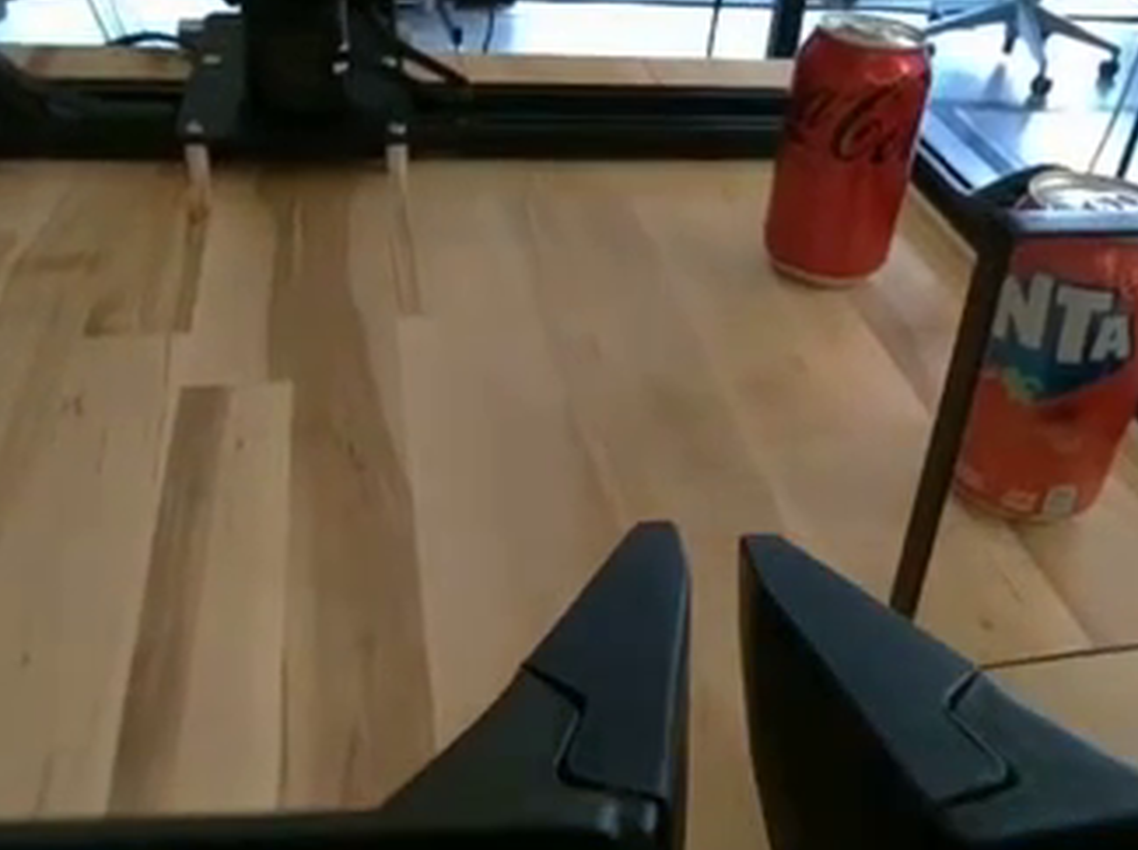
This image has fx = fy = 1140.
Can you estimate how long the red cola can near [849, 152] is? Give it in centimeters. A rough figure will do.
About 13 cm.
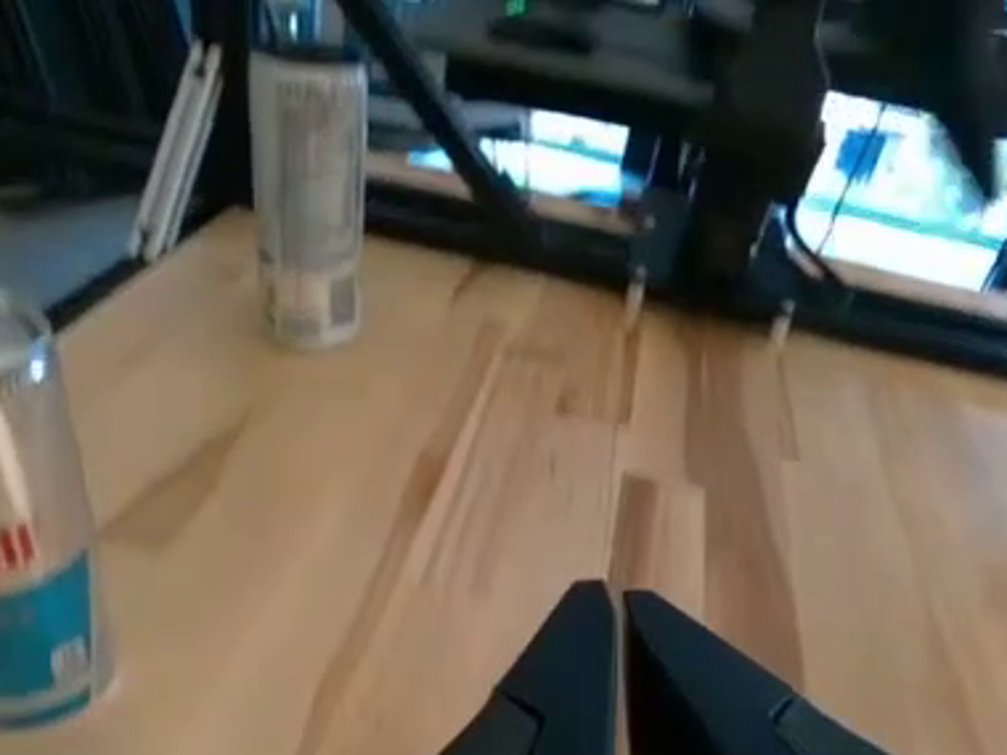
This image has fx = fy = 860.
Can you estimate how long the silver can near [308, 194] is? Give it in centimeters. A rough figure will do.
About 15 cm.
